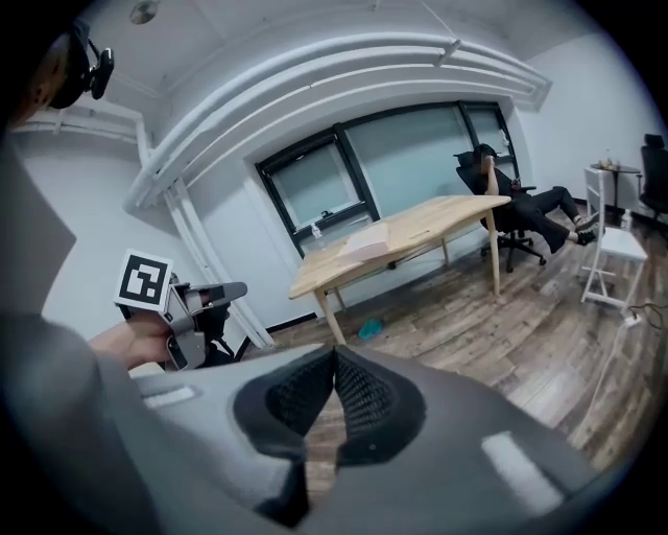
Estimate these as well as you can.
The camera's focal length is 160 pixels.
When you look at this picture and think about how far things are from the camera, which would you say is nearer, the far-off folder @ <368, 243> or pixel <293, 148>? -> I'd say the far-off folder @ <368, 243>.
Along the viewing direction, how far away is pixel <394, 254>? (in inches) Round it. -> The depth is 27 inches.
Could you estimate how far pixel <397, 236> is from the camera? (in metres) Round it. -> Pixel <397, 236> sits about 0.81 metres away.
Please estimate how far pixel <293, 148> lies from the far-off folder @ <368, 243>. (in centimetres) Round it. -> They're about 143 centimetres apart.
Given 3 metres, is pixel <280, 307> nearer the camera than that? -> yes
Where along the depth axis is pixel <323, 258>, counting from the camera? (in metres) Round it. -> Looks like 1.04 metres.
